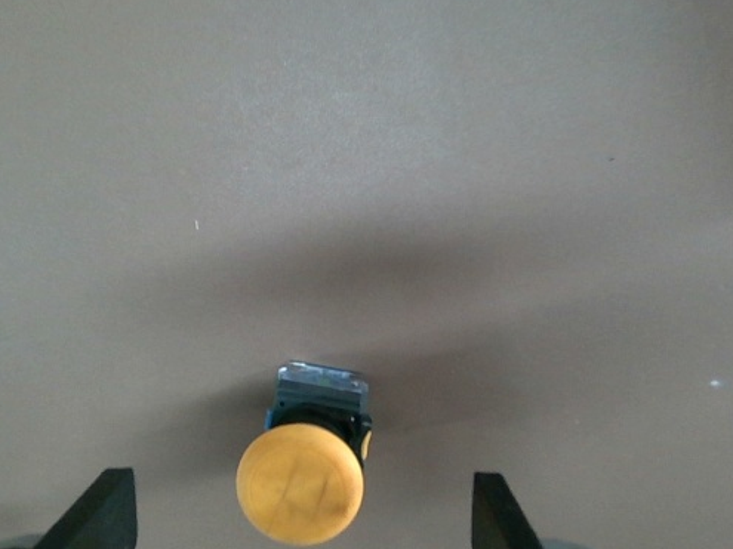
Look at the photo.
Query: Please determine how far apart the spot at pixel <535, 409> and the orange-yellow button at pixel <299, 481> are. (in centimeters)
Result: 12.1 cm.
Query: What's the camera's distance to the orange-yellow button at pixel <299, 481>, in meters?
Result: 0.170 m.
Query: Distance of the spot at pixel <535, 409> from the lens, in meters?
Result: 0.248 m.
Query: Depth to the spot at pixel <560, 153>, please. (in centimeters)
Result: 23.3 cm.
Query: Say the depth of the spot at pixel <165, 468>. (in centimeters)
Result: 25.2 cm.
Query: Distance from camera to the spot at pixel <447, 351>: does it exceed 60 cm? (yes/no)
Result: No.
